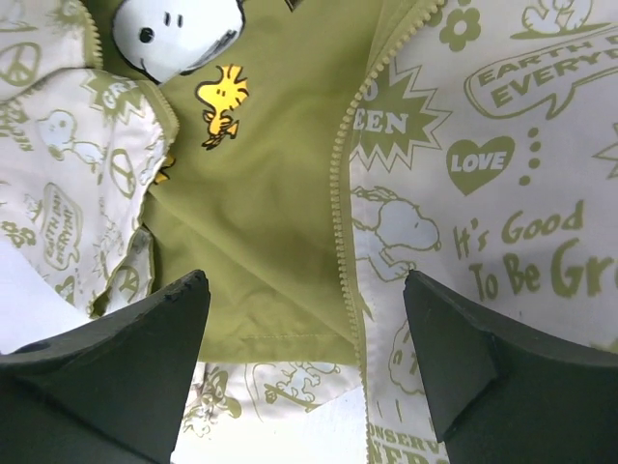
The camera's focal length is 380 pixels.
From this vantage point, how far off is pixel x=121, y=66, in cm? Roughly 26.7 centimetres.
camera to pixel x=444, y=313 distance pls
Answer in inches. Roughly 4.2 inches.
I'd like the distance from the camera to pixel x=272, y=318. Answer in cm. Roughly 23.4 centimetres.
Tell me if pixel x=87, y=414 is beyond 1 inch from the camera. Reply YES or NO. YES.
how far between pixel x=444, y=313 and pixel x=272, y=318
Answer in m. Roughly 0.145 metres.
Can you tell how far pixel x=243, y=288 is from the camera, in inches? Roughly 9.4 inches.
